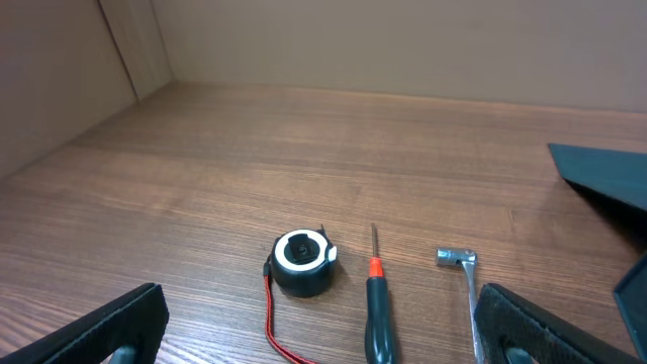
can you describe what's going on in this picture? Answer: a few small tools are laid out on a brown wood-grain surface with plain beige panels behind it. there's a round black and white thing with a red cord, a screwdriver and a small hammer, plus something dark teal at the right edge. two dark gripper fingers poke in from the bottom corners.
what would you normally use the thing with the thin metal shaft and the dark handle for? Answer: it's for turning screws.
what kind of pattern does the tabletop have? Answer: it has a streaky brown wood grain.
How far back from the lens is the point at (x=315, y=43)? Answer: about 58.6 cm
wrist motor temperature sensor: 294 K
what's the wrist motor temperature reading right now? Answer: 294 K
From the camera's point of view, which is nearer: the point at (x=126, y=96) or the point at (x=477, y=346)? Answer: the point at (x=477, y=346)
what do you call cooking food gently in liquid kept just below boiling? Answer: simmering
So how far away from us is the tape measure seen at (x=302, y=264) in this picture? Answer: about 26.3 cm
